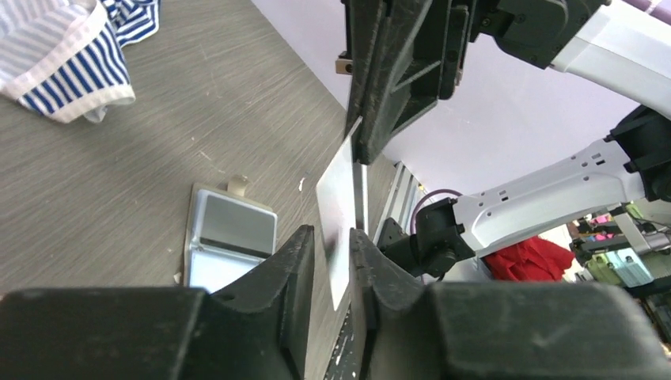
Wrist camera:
Query: Give me the depth of the spot at pixel x=652, y=238. Measure in centimeters. Round it. Answer in a sentence.
Result: In this image, the depth of the spot at pixel x=652, y=238 is roughly 76 centimetres.
Query: Who is nearer to the camera, the spot at pixel x=278, y=203 or the spot at pixel x=54, y=93? Answer in a sentence.
Result: Between the spot at pixel x=278, y=203 and the spot at pixel x=54, y=93, the one closer to the camera is the spot at pixel x=54, y=93.
Query: How much distance separates the camera from the spot at pixel x=317, y=345, in centimeters? Round it. Tell me briefly.
Result: The spot at pixel x=317, y=345 sits 39 centimetres from the camera.
Query: In this picture, how far from the camera is the spot at pixel x=352, y=121, in centimeters? Round it. Answer in a sentence.
Result: The distance between the lens and the spot at pixel x=352, y=121 is 16 centimetres.
Query: The spot at pixel x=588, y=128 is it farther from camera than the spot at pixel x=540, y=175?
Result: yes
